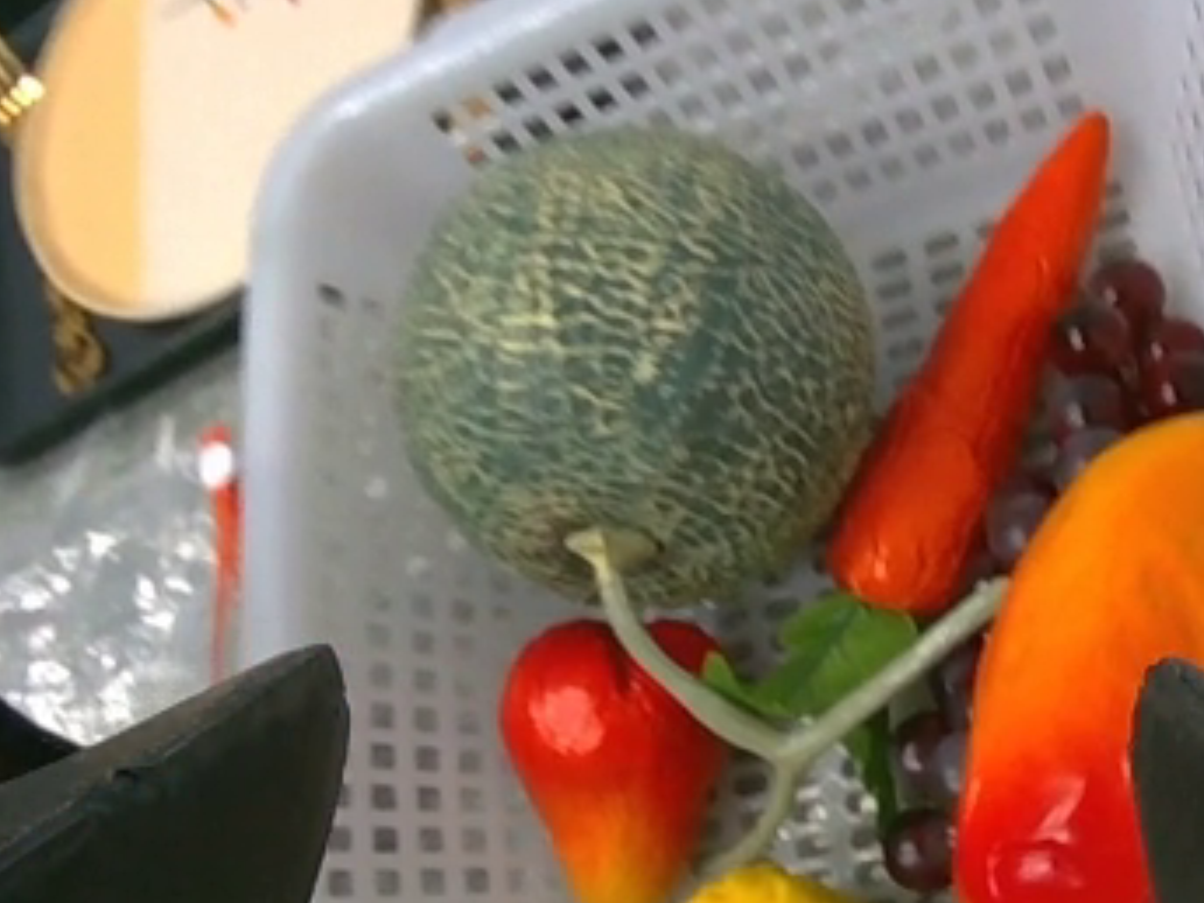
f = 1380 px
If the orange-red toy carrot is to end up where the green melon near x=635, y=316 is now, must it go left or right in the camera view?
Left

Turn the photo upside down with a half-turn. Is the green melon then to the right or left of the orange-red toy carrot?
Right

